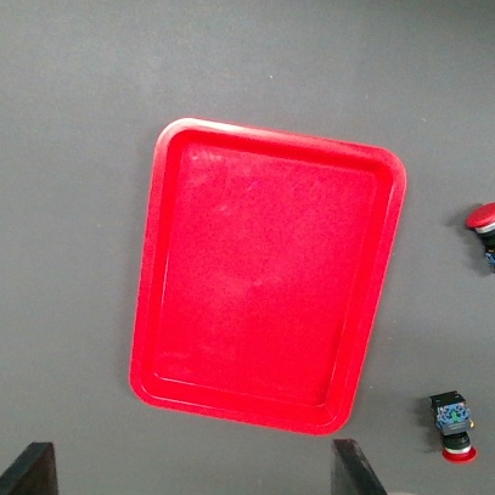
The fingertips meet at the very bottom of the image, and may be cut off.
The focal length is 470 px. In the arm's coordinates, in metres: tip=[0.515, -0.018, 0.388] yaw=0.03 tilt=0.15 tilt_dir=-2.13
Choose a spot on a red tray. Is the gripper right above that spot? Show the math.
Red tray: at (264, 275)
Where the gripper would land: (243, 275)
Offset right in the picture ~ 0.024 m
Offset up in the picture ~ 0.000 m
Picture right, in the arm's axes = (cos(yaw), sin(yaw)) = (cos(0.03), sin(0.03)) = (1.000, 0.030)
Picture up, in the arm's axes = (-sin(yaw), cos(yaw)) = (-0.030, 1.000)
Move = offset right * picture right + offset up * picture up = 0.024 * (1.000, 0.030) + 0.000 * (-0.030, 1.000) = (0.024, 0.001) m
New position = tip + move = (0.515, -0.018) + (0.024, 0.001) = (0.539, -0.017) m
Distance to move = sqrt(0.024**2 + 0.001**2) = 0.024 m
Lined up (within 0.02 m)? 0.024 >= 0.02, so no
